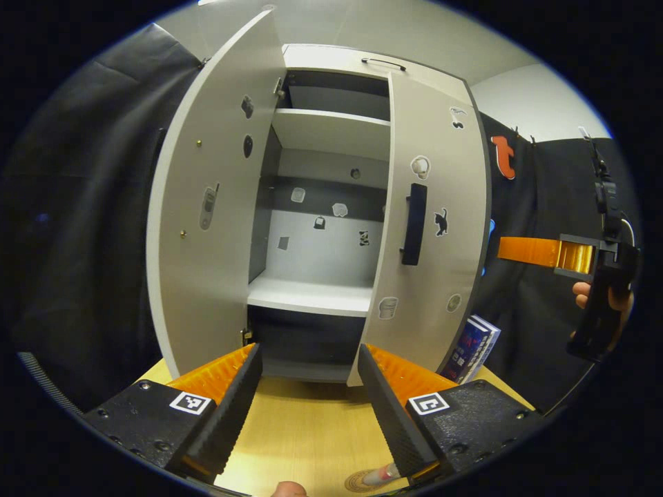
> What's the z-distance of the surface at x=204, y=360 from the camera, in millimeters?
197 mm or so.
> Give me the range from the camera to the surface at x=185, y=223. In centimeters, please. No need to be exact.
Its depth is about 16 cm.
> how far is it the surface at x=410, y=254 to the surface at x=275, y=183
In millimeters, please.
roughly 455 mm
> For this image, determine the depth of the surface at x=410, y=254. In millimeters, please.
337 mm, roughly.
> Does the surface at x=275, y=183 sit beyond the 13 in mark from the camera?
Yes
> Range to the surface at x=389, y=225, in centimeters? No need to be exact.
Approximately 34 cm.
